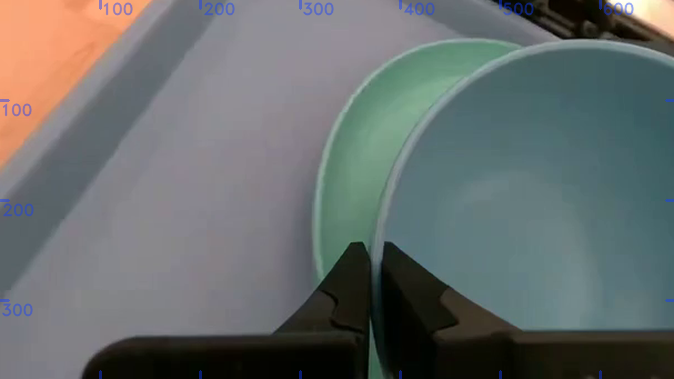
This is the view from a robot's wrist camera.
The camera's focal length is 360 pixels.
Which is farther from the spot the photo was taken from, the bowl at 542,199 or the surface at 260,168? surface at 260,168
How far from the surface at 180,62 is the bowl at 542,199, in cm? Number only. 18.4
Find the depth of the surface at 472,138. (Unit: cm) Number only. 12.3
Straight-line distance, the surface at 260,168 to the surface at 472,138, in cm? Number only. 10.3
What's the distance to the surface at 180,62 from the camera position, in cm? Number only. 19.0
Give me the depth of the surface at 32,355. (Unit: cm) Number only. 13.1
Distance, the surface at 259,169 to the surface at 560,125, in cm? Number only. 13.1
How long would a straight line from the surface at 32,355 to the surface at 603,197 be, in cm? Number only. 22.3
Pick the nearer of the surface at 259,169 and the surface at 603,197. surface at 603,197
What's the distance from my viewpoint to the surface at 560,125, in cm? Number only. 12.9
